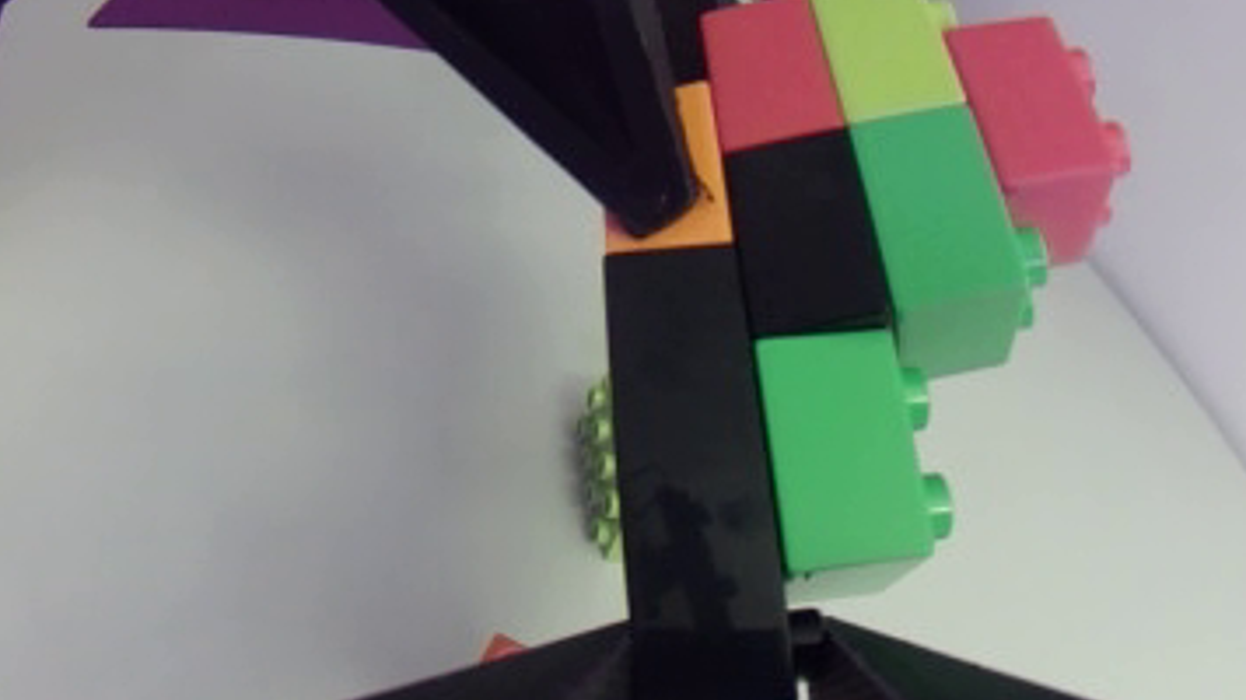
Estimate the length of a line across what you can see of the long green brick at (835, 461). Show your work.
True size: about 2.2 cm
Opposite edges: (770, 471), (916, 449)
Apparent size = sqrt((916 - 770)^2 + (471 - 449)^2) = 148 px
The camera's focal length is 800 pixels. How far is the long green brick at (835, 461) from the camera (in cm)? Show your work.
Distance from the camera = focal length * true size / apparent size = 800 * 2.2 / 148 = 11.9 cm
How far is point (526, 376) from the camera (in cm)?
31.8
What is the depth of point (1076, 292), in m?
0.656
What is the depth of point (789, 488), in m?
0.115
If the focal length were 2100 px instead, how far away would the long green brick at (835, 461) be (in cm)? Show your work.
Distance from the camera = focal length * true size / apparent size = 2100 * 2.2 / 148 = 31.2 cm
